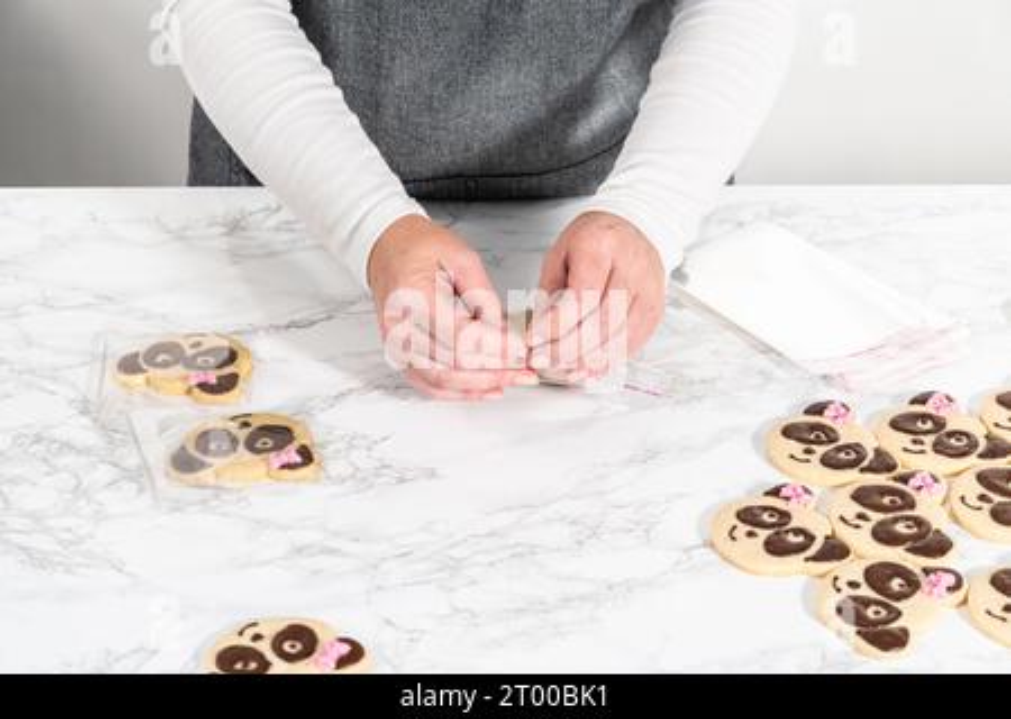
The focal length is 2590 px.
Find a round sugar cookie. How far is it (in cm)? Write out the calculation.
Position in the image: (284, 650)
Endpoints: (207, 650), (367, 652)
Size in pixels = sqrt((367 - 207)**2 + (652 - 650)**2) = 160 px
Actual size ~ 8.5 cm
Depth = focal length * actual size / size in pixels = 2590 * 8.5 / 160 = 137.6 cm
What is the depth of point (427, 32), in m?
1.778
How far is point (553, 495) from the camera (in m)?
1.501
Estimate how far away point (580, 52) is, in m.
1.802
